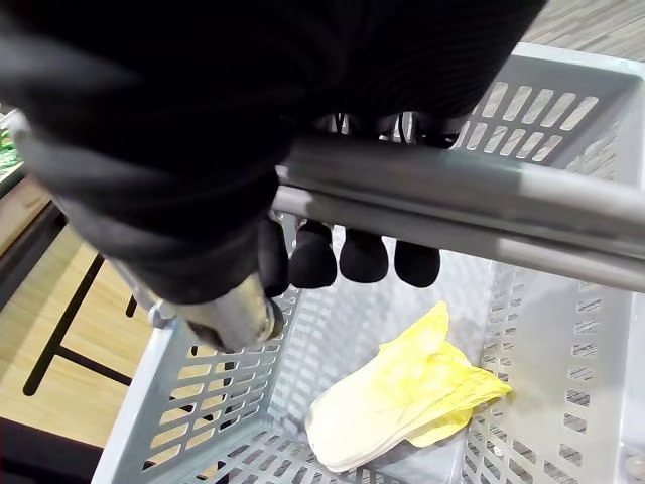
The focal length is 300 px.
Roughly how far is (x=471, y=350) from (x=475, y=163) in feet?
0.956

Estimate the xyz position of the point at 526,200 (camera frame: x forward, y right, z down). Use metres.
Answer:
(0.076, 0.053, -0.013)

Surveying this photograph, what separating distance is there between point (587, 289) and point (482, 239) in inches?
6.22

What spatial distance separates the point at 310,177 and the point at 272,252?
0.119 feet

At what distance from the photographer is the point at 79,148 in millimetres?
43

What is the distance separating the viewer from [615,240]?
7.8 centimetres

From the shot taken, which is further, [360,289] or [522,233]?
[360,289]

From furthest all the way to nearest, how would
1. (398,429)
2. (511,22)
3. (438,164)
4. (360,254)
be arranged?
(398,429) → (360,254) → (438,164) → (511,22)

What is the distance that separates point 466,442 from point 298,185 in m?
0.304

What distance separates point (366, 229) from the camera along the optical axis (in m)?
0.100

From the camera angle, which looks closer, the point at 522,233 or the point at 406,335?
the point at 522,233

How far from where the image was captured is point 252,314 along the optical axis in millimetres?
84

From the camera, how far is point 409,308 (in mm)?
340

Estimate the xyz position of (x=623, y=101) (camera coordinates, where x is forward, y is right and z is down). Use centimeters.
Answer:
(20.2, 20.8, -10.3)

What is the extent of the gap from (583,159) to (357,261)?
0.234 meters

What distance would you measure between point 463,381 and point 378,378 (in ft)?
0.242

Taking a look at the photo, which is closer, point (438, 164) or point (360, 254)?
point (438, 164)

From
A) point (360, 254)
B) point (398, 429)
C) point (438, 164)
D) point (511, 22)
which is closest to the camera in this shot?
point (511, 22)

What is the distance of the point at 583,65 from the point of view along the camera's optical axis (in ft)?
0.645

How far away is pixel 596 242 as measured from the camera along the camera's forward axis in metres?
0.080

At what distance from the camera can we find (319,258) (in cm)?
11.8

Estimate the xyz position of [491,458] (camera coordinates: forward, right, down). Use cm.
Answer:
(23.8, 13.8, 15.9)

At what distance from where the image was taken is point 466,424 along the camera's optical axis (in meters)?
0.279
